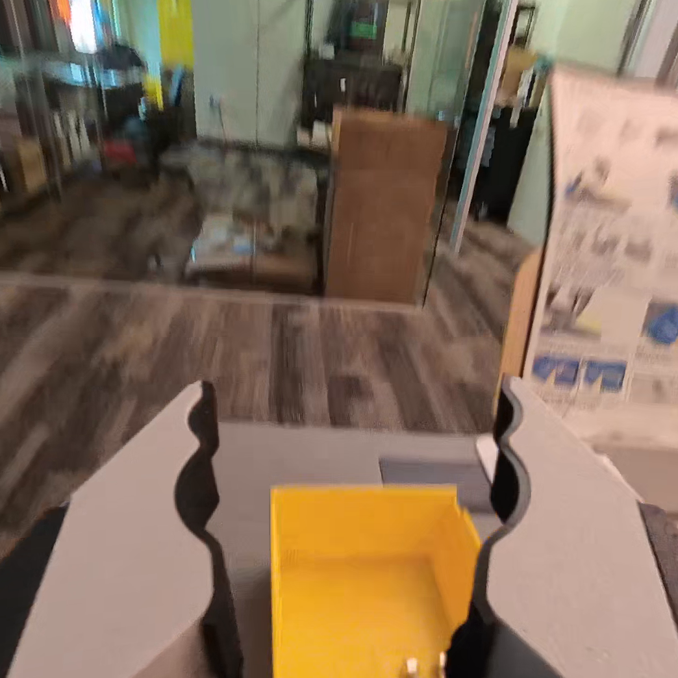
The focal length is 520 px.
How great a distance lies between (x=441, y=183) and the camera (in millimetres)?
3193

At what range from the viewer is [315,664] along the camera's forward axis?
1.533ft

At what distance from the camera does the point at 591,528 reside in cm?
7.8

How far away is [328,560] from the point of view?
23.03 inches

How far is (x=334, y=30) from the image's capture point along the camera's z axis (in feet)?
18.285

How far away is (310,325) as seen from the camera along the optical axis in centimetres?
285.0

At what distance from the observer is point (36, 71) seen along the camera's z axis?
13.734ft
